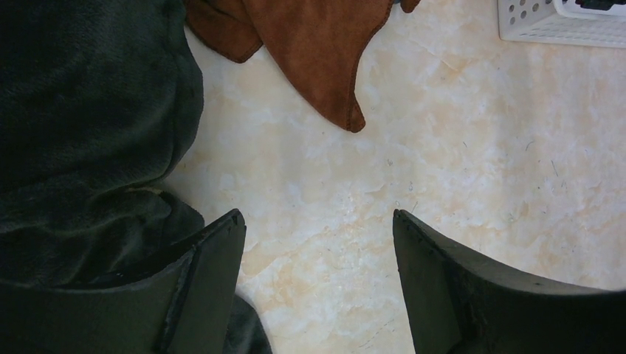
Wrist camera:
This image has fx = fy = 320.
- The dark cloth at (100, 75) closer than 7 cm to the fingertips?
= No
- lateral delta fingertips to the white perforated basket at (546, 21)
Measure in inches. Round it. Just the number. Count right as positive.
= +10
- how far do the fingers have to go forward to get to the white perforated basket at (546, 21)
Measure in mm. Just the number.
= 268
